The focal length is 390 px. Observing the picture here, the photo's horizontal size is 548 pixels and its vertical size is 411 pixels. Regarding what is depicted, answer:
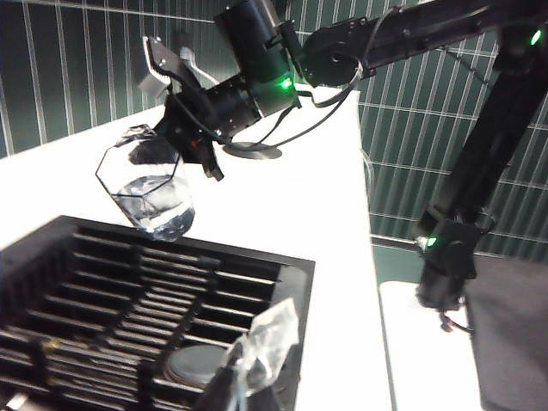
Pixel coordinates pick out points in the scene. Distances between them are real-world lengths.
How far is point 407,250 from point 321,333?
6.547ft

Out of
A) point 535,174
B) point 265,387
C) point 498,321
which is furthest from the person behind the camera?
point 535,174

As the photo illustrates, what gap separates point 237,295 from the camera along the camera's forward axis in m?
0.55

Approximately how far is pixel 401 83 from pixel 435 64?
0.18 meters

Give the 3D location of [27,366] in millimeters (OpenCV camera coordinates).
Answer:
(-247, 162, 396)

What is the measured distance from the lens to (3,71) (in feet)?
1.99

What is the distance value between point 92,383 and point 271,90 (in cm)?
35.1

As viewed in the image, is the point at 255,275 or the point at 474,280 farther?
the point at 474,280

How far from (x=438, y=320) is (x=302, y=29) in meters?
1.74

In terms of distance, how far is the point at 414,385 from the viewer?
0.44 meters

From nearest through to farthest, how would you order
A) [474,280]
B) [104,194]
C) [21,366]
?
[21,366] < [474,280] < [104,194]

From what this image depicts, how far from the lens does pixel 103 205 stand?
0.66 meters

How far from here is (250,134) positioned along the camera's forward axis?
1.19 metres

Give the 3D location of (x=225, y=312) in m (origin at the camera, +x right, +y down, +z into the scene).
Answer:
(-0.066, 0.148, 0.540)

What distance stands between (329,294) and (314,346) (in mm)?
98

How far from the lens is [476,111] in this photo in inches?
77.22

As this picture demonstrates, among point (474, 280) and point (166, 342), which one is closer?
point (166, 342)

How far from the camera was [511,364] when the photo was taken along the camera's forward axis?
1.541ft

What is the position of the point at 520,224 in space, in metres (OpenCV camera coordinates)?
(1.347, 0.106, 2.122)

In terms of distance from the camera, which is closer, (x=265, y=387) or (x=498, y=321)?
(x=265, y=387)

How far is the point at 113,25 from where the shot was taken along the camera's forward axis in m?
0.86

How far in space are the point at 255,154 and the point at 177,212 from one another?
2.067ft

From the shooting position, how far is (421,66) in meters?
1.93
